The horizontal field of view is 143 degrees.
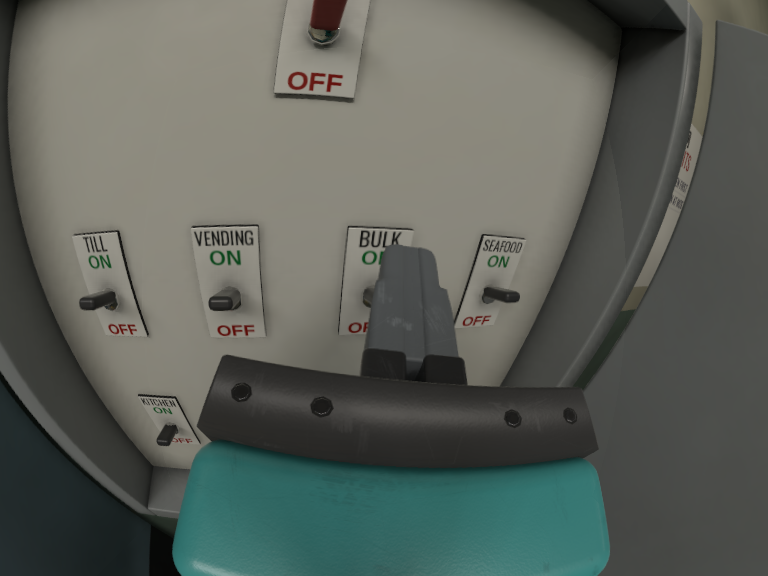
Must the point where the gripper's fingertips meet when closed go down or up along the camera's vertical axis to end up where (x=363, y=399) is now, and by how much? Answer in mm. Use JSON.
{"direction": "down", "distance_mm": 27}

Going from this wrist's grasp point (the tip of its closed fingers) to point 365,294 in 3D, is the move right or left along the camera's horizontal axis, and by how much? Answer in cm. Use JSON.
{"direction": "left", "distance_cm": 1.9}

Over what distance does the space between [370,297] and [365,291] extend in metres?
0.015

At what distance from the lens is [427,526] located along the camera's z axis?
0.044m

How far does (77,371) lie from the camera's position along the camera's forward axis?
6.42 inches

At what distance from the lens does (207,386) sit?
21.2cm

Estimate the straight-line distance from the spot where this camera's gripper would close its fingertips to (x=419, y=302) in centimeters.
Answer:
3.6

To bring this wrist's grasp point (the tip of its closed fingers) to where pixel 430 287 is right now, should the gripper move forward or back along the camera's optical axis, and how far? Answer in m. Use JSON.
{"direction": "back", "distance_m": 0.030}

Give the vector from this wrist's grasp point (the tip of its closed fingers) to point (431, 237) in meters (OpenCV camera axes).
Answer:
(0.022, -0.029, 0.059)

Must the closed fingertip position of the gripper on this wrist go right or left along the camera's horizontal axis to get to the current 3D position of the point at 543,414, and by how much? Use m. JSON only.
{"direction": "right", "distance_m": 0.031}

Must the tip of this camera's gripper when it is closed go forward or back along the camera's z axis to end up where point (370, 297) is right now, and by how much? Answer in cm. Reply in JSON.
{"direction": "forward", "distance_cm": 4.4}

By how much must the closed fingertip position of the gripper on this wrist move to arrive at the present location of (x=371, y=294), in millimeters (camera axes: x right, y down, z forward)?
(-15, 7, 45)

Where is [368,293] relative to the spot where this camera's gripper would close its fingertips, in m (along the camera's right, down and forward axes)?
(-0.017, 0.006, 0.051)

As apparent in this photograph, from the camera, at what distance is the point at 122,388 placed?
0.191 m

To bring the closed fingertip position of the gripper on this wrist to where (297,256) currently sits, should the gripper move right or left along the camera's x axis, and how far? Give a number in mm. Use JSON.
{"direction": "left", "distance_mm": 58}

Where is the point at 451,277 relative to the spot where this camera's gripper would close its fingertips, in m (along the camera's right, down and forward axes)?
(0.039, -0.004, 0.080)

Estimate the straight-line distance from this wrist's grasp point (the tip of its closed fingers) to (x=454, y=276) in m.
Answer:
0.091

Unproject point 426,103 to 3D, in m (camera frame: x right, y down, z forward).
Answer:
(0.023, -0.098, 0.143)
